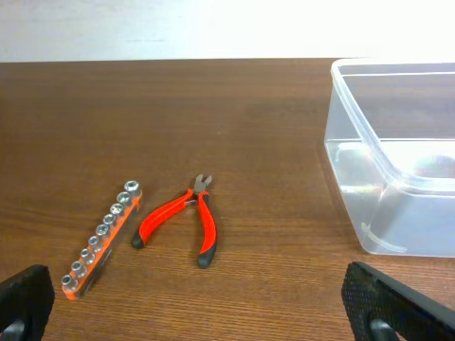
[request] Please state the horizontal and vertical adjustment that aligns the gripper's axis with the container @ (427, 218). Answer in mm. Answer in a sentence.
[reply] The alignment correction needed for the container @ (427, 218) in the gripper's frame is 161 millimeters right and 53 millimeters down.
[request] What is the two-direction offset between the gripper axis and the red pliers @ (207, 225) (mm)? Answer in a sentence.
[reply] To center the red pliers @ (207, 225) on the tool axis, the gripper moves 7 millimeters right and 95 millimeters down.
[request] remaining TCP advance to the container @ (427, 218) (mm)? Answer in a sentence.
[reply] Along the tool axis, the container @ (427, 218) sits beyond the tool tip by 109 millimeters.
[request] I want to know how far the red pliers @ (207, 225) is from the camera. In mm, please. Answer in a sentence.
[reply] The red pliers @ (207, 225) are at a depth of 279 millimeters.
